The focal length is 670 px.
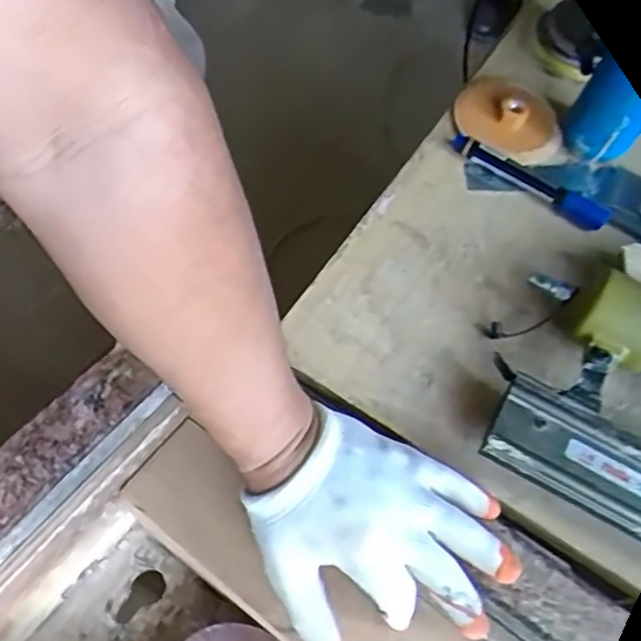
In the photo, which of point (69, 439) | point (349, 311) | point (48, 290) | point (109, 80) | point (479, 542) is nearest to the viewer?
point (109, 80)

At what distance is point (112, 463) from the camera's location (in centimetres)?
45.5

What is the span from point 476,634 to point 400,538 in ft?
0.245

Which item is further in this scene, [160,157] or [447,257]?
[447,257]

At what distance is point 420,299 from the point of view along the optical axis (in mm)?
499

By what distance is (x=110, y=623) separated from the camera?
490 mm

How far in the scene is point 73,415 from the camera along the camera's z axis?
0.449 meters

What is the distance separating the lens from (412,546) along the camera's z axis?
0.384 m

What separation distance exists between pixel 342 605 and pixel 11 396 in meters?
1.159

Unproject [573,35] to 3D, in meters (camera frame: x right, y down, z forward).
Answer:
(0.209, -0.235, 0.556)

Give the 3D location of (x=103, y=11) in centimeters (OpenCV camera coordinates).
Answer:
(-6.9, -9.8, 21.4)

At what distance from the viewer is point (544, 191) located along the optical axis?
0.549m

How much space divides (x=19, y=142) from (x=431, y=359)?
1.026 ft

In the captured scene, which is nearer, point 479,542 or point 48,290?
point 479,542

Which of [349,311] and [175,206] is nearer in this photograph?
[175,206]

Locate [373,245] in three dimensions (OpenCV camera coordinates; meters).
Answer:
(0.041, -0.057, 0.514)

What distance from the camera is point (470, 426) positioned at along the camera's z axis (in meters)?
0.453

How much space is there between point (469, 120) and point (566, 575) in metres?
0.361

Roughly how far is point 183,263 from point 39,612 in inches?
13.18

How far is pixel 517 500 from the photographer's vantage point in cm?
43.8

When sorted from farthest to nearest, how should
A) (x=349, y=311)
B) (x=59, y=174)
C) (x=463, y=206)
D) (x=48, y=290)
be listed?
(x=48, y=290)
(x=463, y=206)
(x=349, y=311)
(x=59, y=174)

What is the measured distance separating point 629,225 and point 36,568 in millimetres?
502

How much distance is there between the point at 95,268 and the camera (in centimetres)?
27.2
